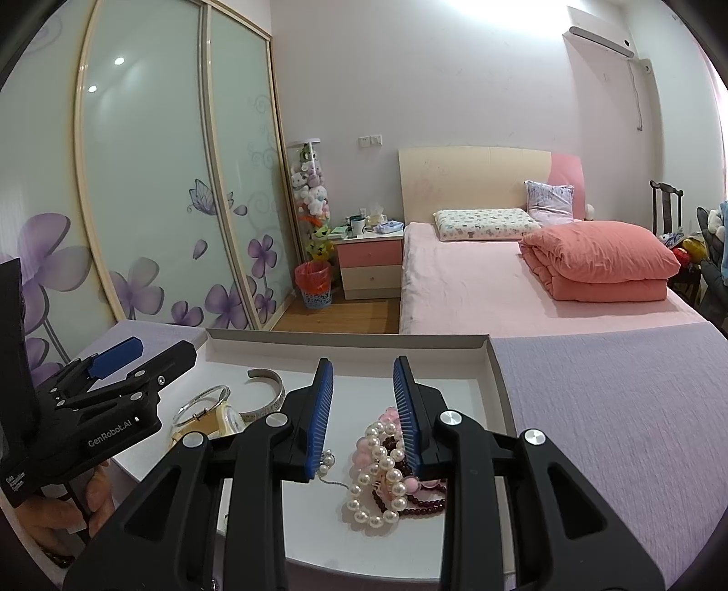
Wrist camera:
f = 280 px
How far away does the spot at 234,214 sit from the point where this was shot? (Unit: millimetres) 1426
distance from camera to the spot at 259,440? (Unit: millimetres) 66
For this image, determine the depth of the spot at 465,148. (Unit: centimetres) 170.5
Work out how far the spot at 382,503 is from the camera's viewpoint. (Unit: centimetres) 14.1
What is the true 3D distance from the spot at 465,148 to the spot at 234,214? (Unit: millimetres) 1592
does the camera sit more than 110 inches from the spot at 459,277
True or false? false
